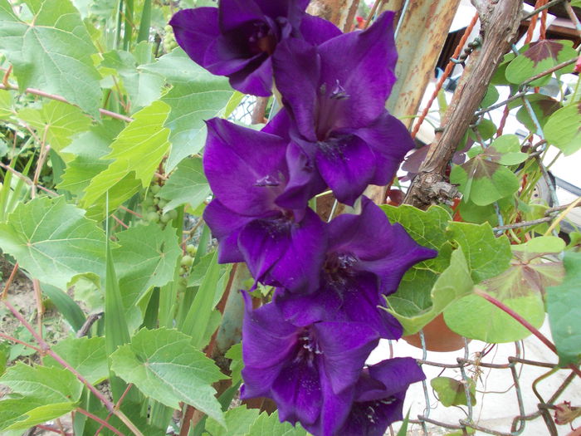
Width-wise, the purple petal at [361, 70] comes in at 41 mm.
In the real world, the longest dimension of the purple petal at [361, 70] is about 66 mm.
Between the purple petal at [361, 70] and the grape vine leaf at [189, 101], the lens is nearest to the purple petal.
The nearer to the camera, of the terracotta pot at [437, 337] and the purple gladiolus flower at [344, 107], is the purple gladiolus flower.
